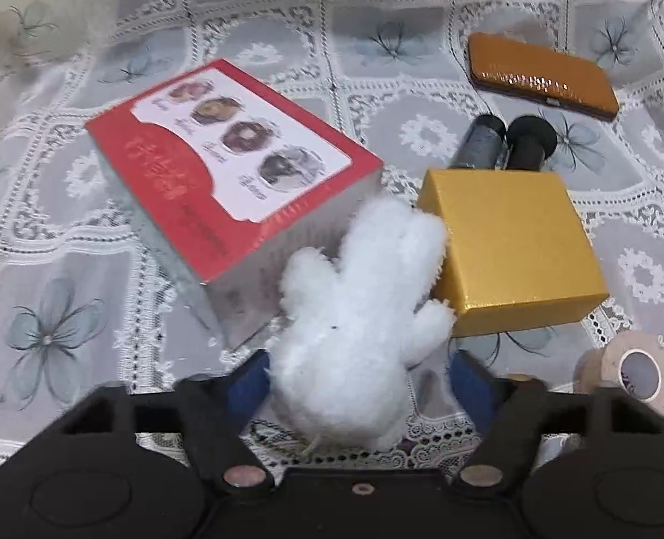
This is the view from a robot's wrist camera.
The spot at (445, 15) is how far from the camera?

I'd say 30.5 cm.

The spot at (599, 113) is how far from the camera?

I'd say 28.1 cm.

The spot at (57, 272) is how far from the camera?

I'd say 19.5 cm.

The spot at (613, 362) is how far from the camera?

I'd say 14.8 cm.

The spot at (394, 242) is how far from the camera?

I'd say 15.9 cm.

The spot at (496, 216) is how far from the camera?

I'd say 18.3 cm.

